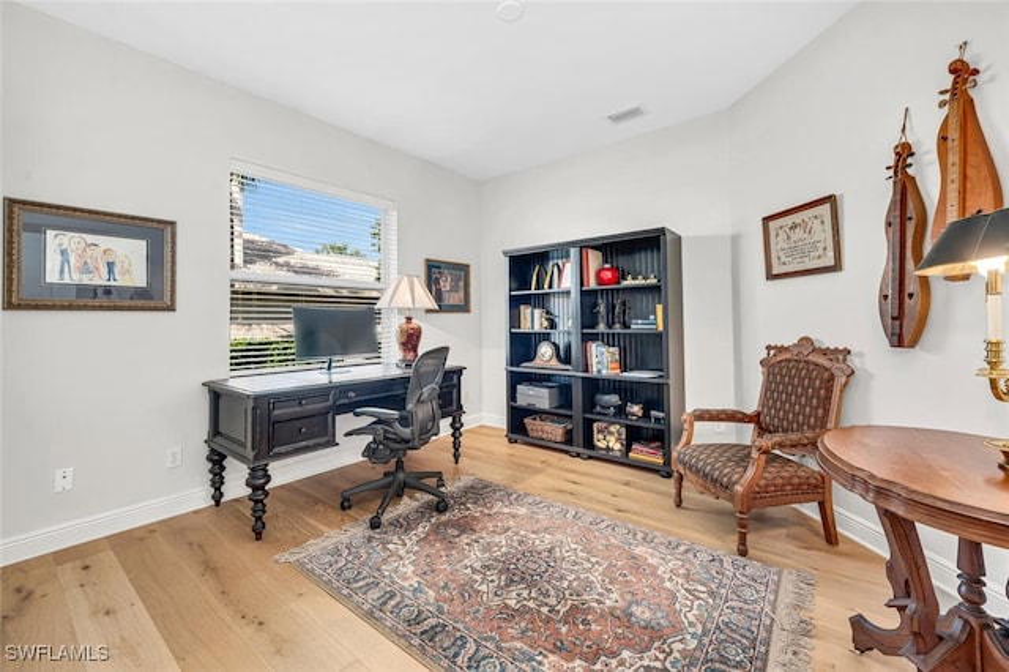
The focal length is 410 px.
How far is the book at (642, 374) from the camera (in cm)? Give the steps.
Opposite edges: (621, 374), (663, 374)
Actual size: about 33.1 cm
Size in pixels = 663 - 621 = 42 px
Distance from the camera = focal length * actual size / size in pixels = 410 * 33.1 / 42 = 323.1 cm
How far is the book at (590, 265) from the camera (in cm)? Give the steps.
Opposite edges: (589, 247), (589, 287)
Actual size: about 34.2 cm
Size in pixels = 287 - 247 = 40 px
Distance from the camera = focal length * actual size / size in pixels = 410 * 34.2 / 40 = 350.6 cm
